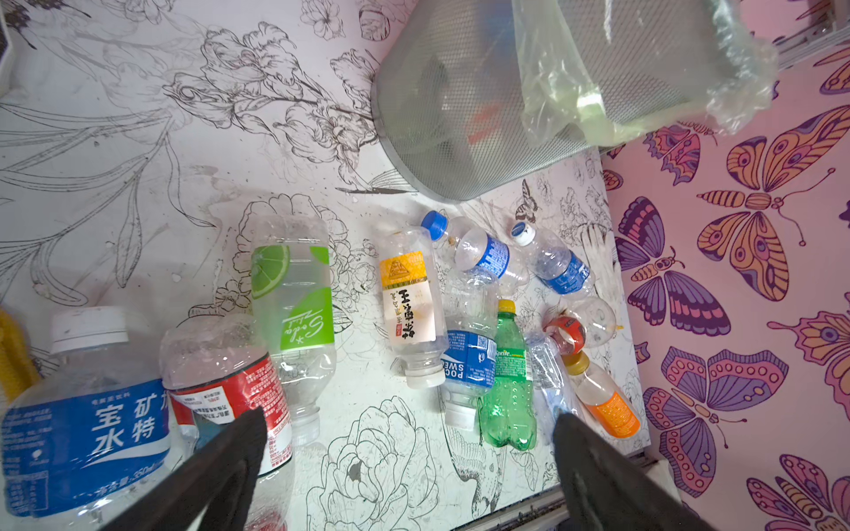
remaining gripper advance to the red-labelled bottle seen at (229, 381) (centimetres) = 6
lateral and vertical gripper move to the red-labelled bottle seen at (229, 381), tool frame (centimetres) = left: 10, down: 4
